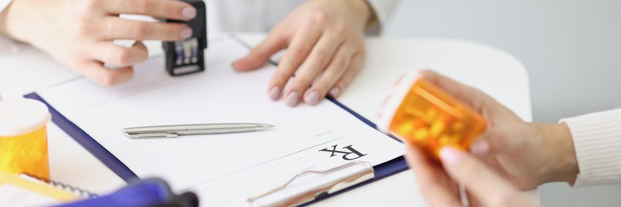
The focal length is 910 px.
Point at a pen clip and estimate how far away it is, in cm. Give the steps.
Position in the image: (150, 135)
Edges: (124, 135), (178, 135)
Size in pixels = 178 − 124 = 54 px
True size ≈ 4.8 cm
Depth = focal length × true size ÷ size in pixels = 910 × 4.8 ÷ 54 = 80.9 cm
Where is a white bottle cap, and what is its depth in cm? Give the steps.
Position in the image: (394, 100)
Edges: (378, 129), (412, 72)
Size in pixels = √((412 − 378)² + (129 − 72)²) = 66 px
True size ≈ 4.7 cm
Depth = focal length × true size ÷ size in pixels = 910 × 4.7 ÷ 66 = 64.8 cm
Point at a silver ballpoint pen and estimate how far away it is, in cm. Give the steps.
Position in the image: (191, 129)
Edges: (123, 132), (273, 125)
Size in pixels = √((273 − 123)² + (132 − 125)²) = 150 px
True size ≈ 13.5 cm
Depth = focal length × true size ÷ size in pixels = 910 × 13.5 ÷ 150 = 81.9 cm
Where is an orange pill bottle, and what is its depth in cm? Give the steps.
Position in the image: (428, 116)
Edges: (385, 100), (478, 135)
Size in pixels = √((478 − 385)² + (135 − 100)²) = 99 px
True size ≈ 7.0 cm
Depth = focal length × true size ÷ size in pixels = 910 × 7.0 ÷ 99 = 64.3 cm
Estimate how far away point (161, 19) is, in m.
0.914
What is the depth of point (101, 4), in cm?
89.2
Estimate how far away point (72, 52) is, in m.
0.915
